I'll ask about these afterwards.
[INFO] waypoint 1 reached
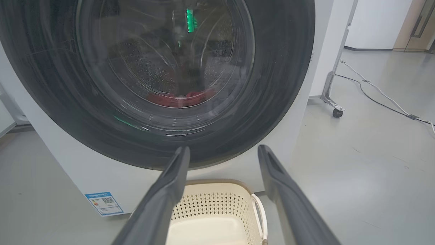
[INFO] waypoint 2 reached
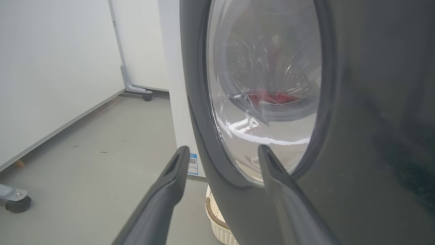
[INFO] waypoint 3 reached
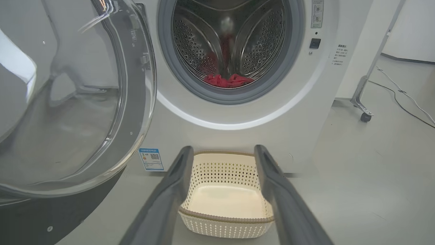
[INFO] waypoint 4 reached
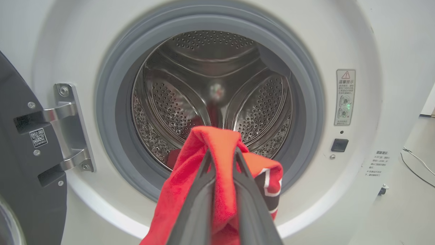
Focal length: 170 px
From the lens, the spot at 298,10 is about 19.7 cm away.
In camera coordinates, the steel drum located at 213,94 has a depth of 53.6 cm.
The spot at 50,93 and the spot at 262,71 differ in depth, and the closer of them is the spot at 50,93.
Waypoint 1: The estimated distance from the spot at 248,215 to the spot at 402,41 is 395.8 cm.
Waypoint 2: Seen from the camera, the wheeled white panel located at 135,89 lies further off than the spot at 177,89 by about 71.3 cm.
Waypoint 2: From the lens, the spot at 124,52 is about 115.5 cm away.
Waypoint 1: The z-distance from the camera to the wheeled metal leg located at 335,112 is 99.7 cm.
